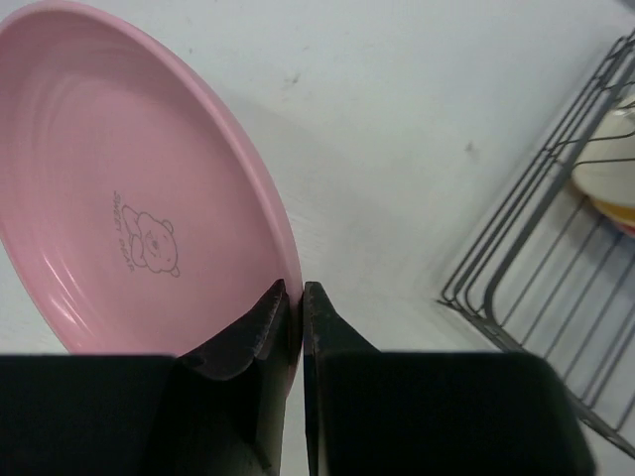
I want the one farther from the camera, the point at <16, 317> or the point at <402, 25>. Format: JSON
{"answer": "point at <402, 25>"}
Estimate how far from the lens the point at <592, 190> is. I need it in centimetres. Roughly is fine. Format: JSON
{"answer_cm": 39}
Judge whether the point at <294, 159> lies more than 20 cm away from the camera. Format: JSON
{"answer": true}
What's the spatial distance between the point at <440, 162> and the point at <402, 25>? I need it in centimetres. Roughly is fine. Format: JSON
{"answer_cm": 14}
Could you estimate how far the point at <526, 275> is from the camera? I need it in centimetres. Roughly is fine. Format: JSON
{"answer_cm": 39}
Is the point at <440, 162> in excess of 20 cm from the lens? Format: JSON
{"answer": true}
